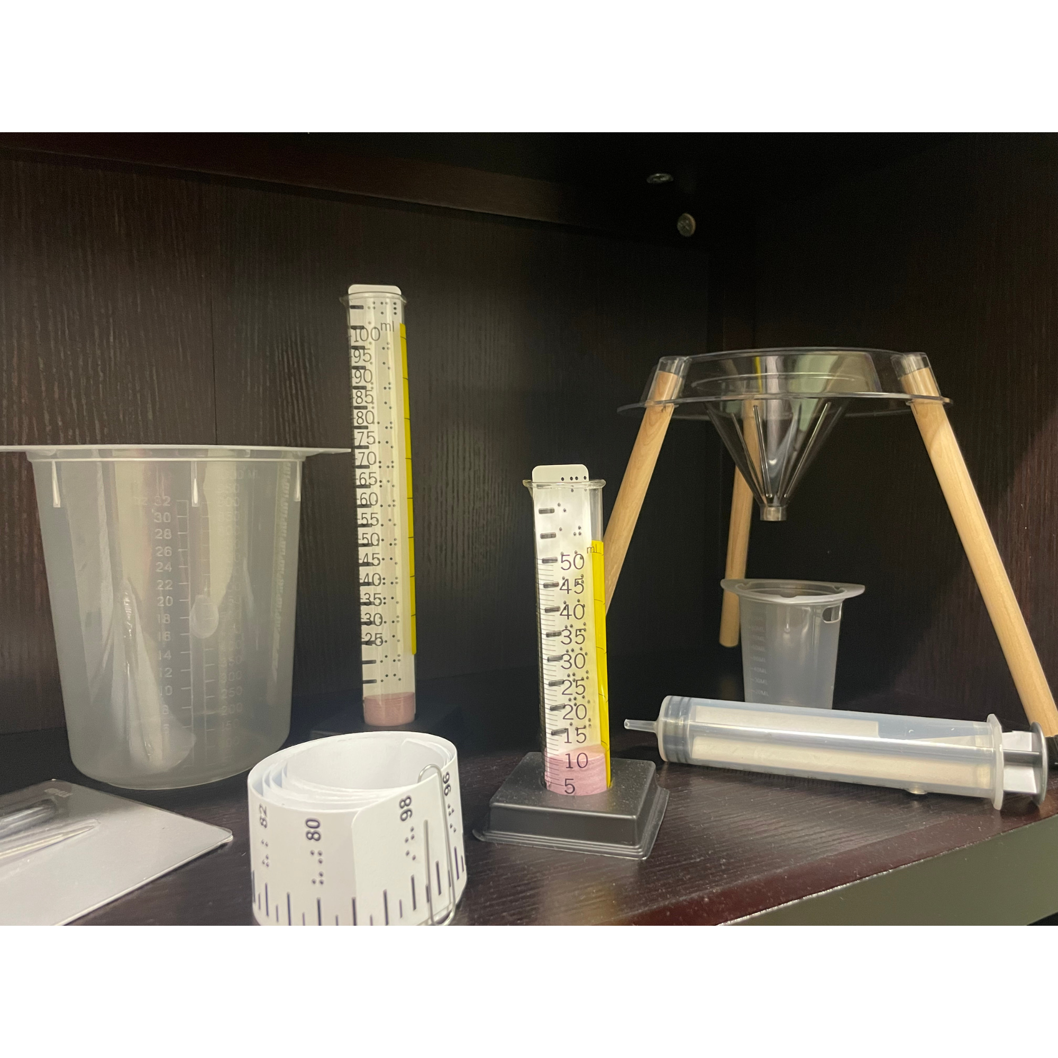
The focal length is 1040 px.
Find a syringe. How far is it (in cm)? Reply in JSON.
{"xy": [853, 746], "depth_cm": 47.8}
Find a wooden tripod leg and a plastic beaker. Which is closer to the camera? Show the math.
Wooden tripod leg: at (737, 533), depth ≈ 65.9 cm
Plastic beaker: at (790, 638), depth ≈ 55.2 cm
Comparison: 55.2 < 65.9
Closer to the camera: plastic beaker
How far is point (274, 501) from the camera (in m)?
0.491
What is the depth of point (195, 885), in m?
0.396
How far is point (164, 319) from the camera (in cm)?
57.7
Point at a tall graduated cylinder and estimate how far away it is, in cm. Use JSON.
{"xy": [382, 502], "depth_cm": 51.4}
